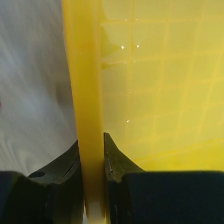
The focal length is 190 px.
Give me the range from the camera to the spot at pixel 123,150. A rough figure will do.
Around 8in.

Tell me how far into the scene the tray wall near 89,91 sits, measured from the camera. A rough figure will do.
Around 3in.

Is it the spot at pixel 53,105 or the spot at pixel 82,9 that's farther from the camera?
The spot at pixel 53,105.

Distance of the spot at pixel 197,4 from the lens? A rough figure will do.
Around 6in.

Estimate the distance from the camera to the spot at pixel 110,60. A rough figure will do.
Around 6in.

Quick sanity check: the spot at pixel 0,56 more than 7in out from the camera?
No.

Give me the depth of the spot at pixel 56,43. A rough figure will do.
Around 6in.

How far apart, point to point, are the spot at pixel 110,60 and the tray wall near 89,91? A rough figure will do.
Around 3in.

